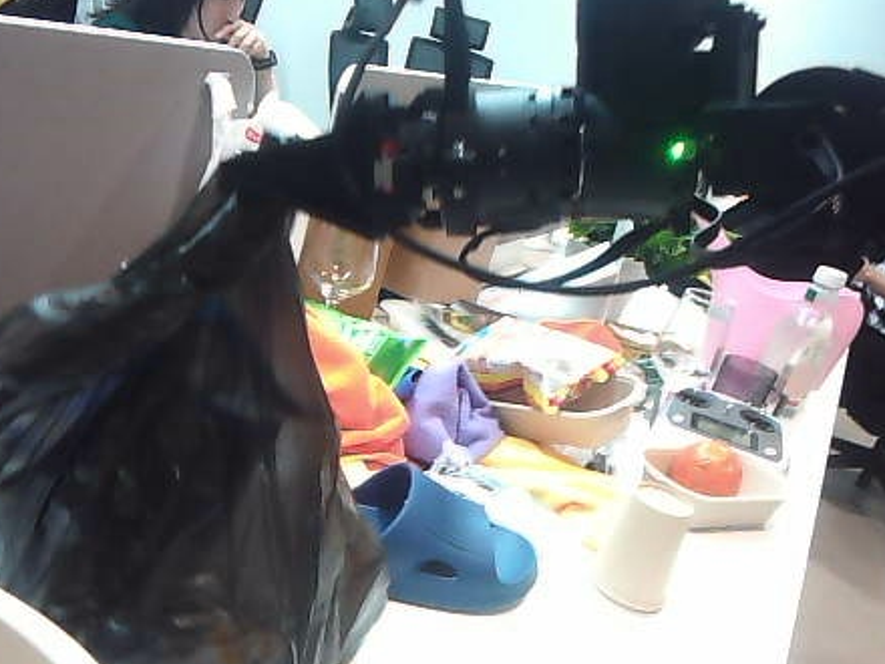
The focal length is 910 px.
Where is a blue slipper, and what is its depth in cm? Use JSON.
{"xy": [449, 538], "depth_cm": 74.6}
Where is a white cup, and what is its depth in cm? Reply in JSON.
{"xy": [640, 546], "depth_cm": 80.8}
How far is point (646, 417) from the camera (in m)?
1.186
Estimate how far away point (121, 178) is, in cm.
83.3
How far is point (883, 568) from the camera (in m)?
2.731
